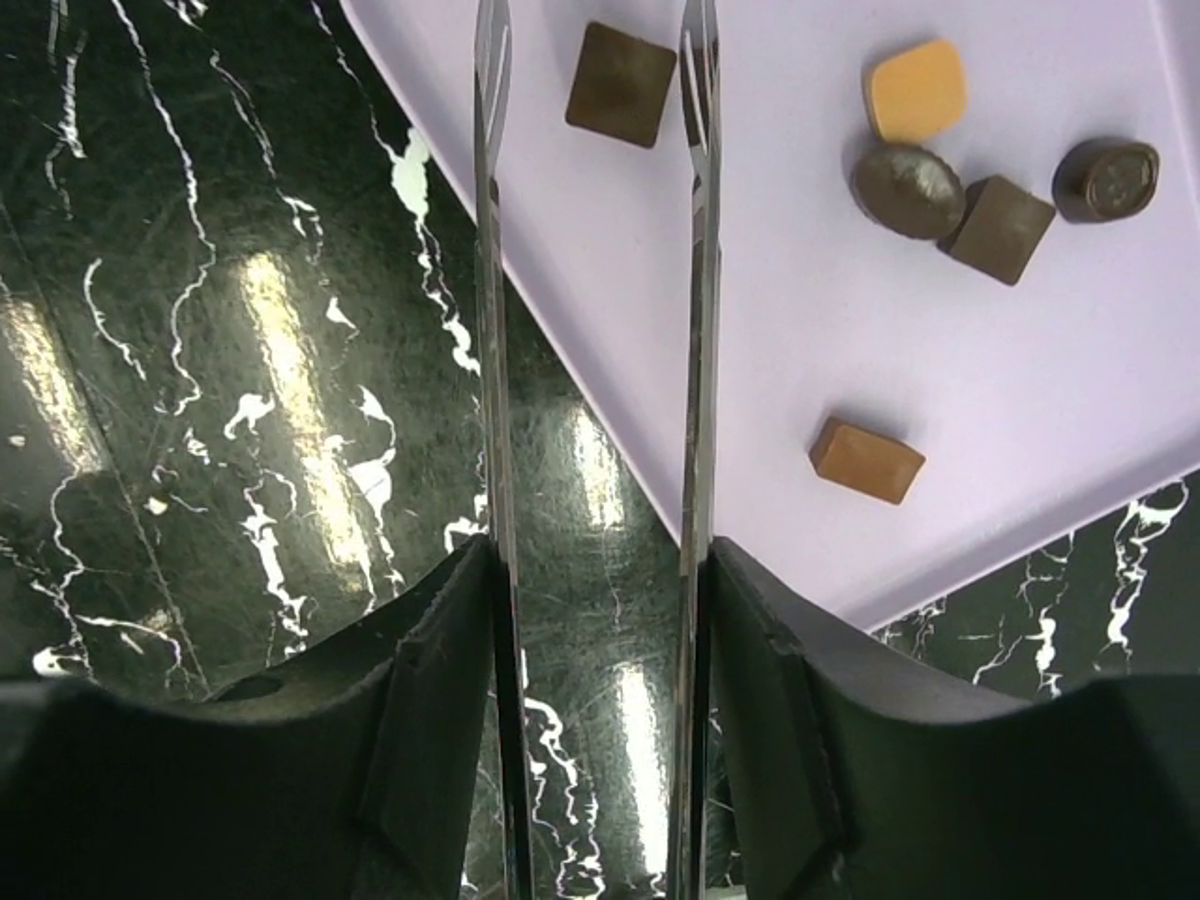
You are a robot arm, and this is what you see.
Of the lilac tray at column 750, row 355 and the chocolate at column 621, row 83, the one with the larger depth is the lilac tray.
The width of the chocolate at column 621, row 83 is 2.6cm.
